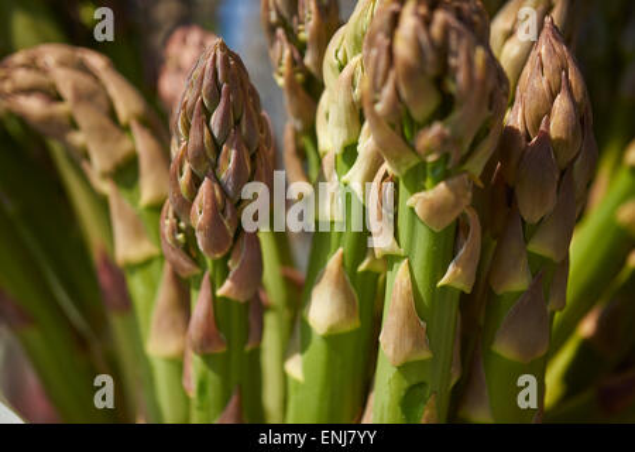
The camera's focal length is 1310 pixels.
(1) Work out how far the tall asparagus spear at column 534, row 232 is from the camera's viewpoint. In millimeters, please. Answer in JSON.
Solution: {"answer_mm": 210}
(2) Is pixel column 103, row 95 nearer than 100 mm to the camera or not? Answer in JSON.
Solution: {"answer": false}
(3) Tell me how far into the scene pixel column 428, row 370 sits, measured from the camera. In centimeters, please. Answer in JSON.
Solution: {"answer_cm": 21.0}
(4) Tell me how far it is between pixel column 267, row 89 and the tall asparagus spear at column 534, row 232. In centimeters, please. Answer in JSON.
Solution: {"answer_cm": 9.0}
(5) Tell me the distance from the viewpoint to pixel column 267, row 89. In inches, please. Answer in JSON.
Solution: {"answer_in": 11.1}
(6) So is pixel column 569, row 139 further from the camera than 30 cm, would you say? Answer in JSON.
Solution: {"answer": false}
